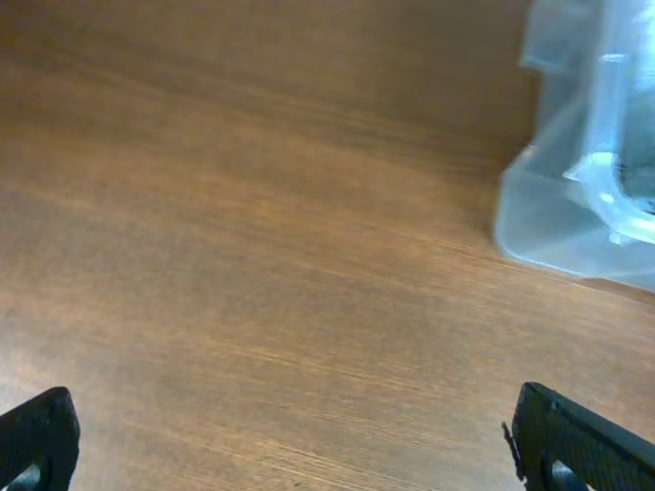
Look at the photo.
Compared with the jaws, the container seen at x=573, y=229 is off to the right.
Only counting the approach direction, the container is forward of the fingertip plane by 6.4 in.
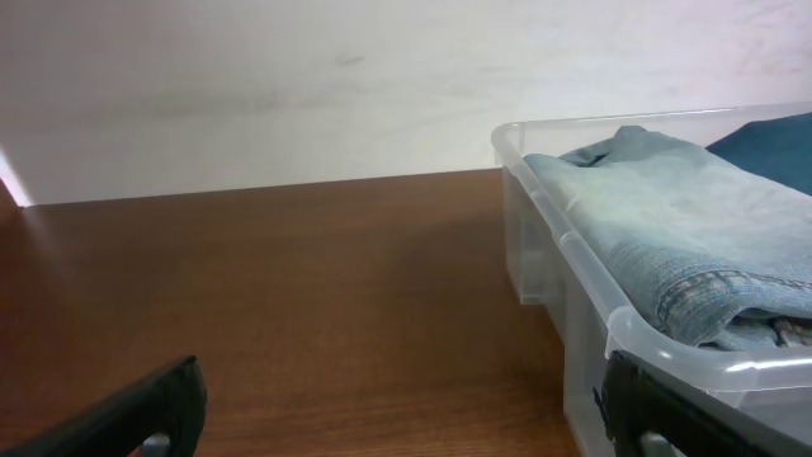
Compared with the jaws, the container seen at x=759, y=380 is off to the right.
Only counting the approach direction, the container is forward of the fingertip plane by 1.3 in.
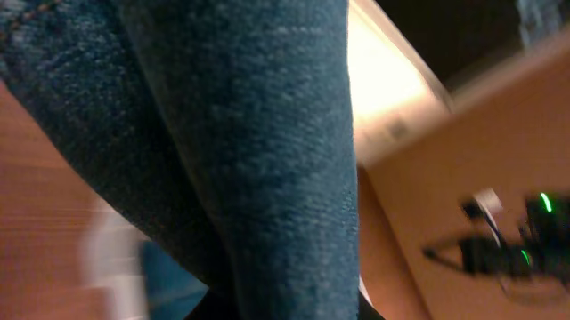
Compared with the jaws, the jeans seen at x=183, y=94 are off to the left.
